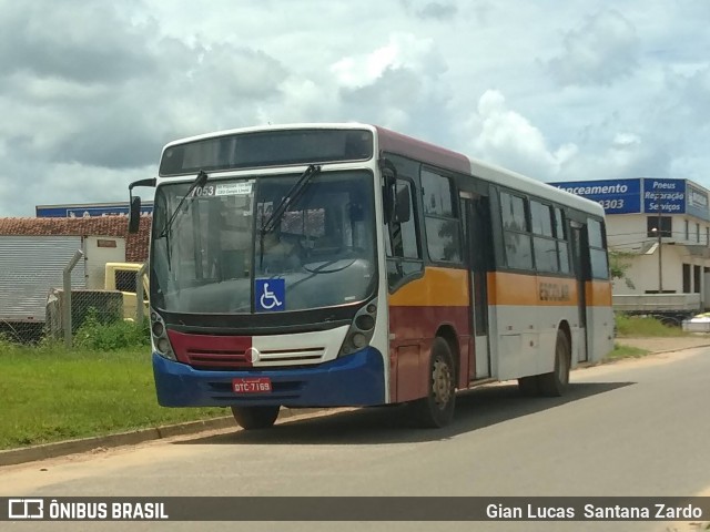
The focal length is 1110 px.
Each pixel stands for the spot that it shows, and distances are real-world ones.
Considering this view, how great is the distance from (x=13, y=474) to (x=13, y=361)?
9.35 meters

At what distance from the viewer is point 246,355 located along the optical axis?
11.7 meters

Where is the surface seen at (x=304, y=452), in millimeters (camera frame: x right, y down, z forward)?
(-508, 1882, 11203)

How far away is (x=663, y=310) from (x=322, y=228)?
44.8 metres

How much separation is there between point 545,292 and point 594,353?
3.36 meters

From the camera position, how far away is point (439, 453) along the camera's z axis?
35.7 ft

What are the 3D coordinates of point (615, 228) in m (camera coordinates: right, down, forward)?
(18.33, -2.62, 78.44)

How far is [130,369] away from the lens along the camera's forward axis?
58.1ft

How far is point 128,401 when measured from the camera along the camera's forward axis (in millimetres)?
13742

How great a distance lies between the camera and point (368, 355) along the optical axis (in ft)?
37.6

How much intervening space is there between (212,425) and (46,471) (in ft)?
12.4

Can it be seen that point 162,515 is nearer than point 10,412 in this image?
Yes

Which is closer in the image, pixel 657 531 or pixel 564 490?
pixel 657 531

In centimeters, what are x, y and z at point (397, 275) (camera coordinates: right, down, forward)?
(46, 10, 1193)

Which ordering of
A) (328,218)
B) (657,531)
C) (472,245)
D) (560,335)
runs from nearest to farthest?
1. (657,531)
2. (328,218)
3. (472,245)
4. (560,335)

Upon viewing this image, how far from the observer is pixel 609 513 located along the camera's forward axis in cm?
801

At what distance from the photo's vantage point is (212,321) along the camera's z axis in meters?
11.8

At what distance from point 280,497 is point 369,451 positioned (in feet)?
8.92

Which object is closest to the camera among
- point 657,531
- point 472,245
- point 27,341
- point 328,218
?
point 657,531

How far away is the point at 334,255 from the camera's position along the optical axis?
1160 centimetres

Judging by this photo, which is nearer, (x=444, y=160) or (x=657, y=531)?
(x=657, y=531)

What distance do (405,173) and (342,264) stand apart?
1.60 metres

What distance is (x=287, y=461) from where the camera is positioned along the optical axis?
10562 millimetres
